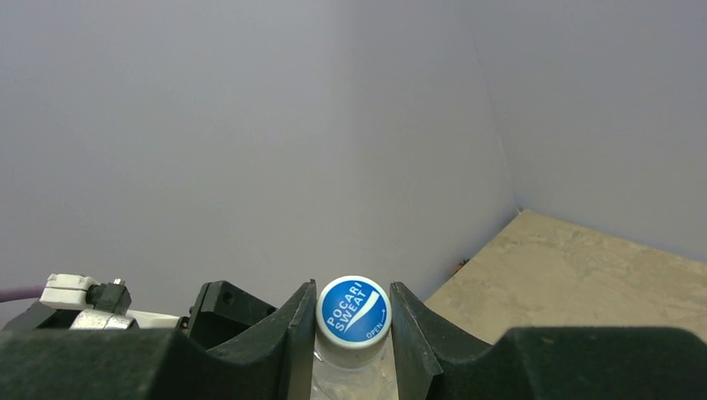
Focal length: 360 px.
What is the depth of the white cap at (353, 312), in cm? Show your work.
Physical size ≈ 3.3 cm
Edge pixels: (353, 276), (353, 368)
Size in the image = 368 - 276 = 92 px
Depth = focal length × physical size / size in the image = 360 × 3.3 / 92 = 12.9 cm
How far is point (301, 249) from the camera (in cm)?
65.9
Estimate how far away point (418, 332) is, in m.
0.09
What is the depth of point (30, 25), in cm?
41.9
